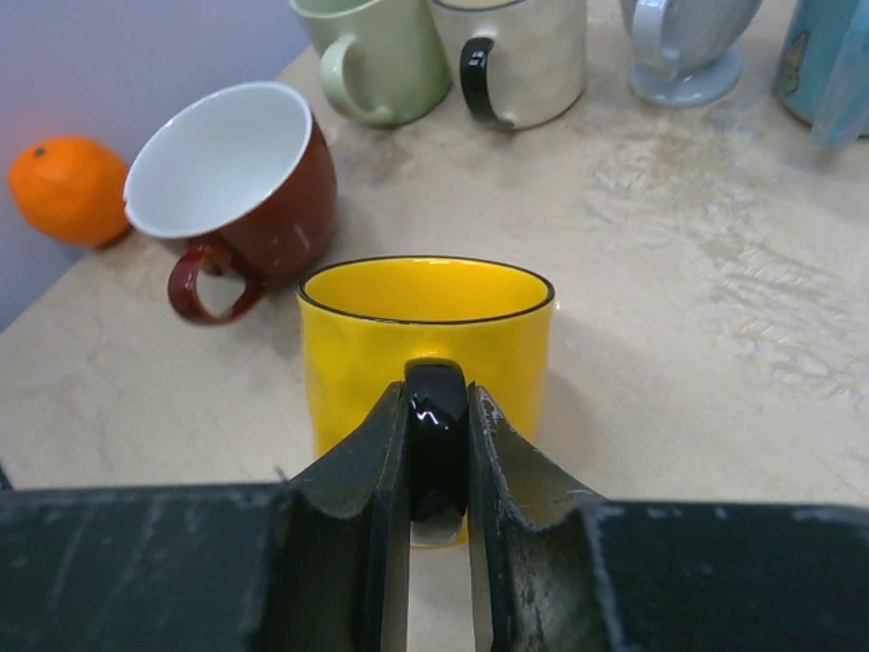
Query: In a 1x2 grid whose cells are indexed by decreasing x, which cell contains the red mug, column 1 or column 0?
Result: column 1
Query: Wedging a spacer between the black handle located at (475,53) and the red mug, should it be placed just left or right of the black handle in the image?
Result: left
